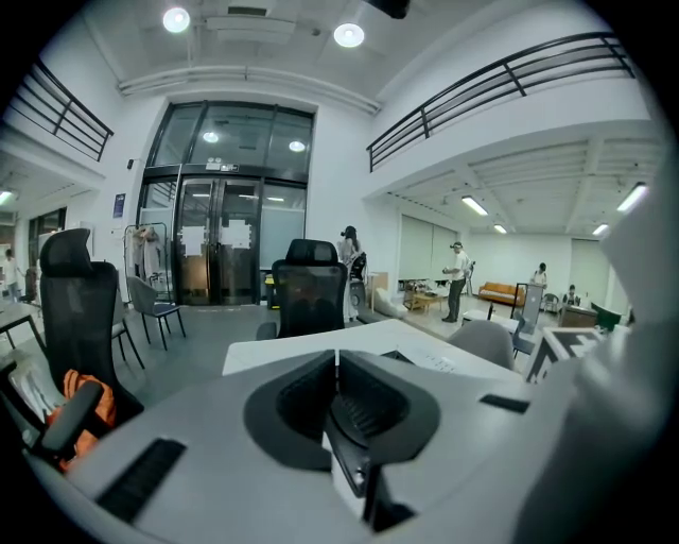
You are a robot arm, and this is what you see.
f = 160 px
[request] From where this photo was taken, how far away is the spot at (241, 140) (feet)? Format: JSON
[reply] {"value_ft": 8.0}
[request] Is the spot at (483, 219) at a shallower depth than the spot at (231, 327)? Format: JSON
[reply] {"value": false}
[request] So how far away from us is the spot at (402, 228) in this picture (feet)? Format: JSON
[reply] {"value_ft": 13.3}
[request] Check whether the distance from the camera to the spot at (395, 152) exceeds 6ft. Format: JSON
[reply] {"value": true}
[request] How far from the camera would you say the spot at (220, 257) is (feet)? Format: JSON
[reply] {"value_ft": 8.6}
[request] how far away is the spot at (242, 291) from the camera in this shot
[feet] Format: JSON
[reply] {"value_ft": 9.4}
